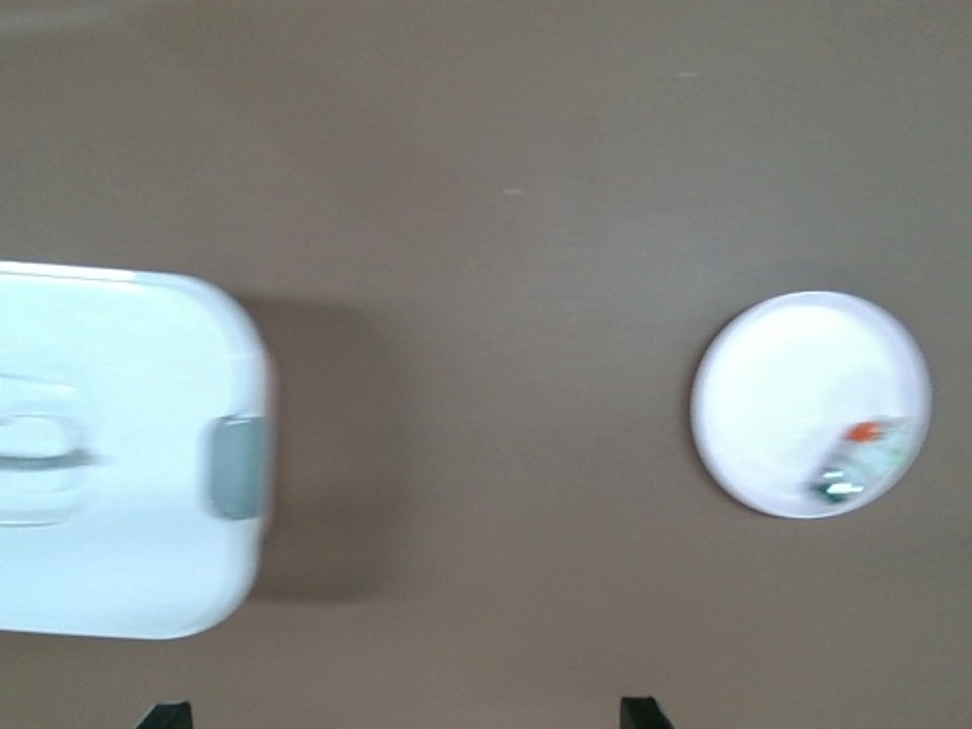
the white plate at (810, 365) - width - 7.9 inches
